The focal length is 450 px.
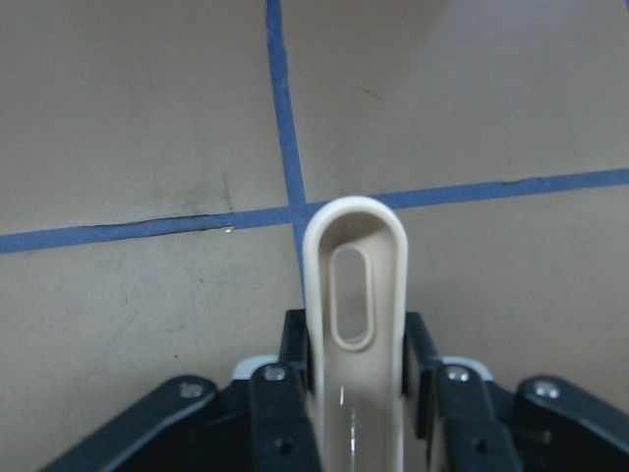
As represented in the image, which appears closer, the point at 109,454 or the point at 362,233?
the point at 109,454

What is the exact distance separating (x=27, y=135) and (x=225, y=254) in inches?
5.08

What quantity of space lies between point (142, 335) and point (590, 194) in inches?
10.39

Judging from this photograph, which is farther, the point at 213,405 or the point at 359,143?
the point at 359,143

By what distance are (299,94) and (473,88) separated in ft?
0.349

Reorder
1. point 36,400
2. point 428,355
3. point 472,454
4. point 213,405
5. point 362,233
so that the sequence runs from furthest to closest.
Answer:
point 36,400, point 362,233, point 428,355, point 213,405, point 472,454

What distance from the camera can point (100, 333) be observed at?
0.230m

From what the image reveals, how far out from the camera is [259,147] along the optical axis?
0.258 meters

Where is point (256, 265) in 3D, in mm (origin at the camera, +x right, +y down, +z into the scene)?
(-34, 17, 244)

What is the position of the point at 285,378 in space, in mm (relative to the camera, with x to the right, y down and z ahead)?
(-8, 33, 105)

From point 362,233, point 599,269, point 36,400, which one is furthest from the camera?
point 599,269

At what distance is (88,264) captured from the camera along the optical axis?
0.781 ft

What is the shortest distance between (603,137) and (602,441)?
245mm

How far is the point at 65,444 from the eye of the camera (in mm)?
218

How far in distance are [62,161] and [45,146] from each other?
0.013 m

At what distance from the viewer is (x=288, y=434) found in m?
0.084

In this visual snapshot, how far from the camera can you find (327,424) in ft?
0.519

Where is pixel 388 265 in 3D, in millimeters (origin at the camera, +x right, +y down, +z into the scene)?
(22, 9, 141)

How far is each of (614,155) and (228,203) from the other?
233 millimetres

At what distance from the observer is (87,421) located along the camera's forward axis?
221 mm

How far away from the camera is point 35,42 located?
0.859ft

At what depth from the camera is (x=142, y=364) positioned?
229 mm

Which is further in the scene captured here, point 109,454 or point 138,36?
point 138,36
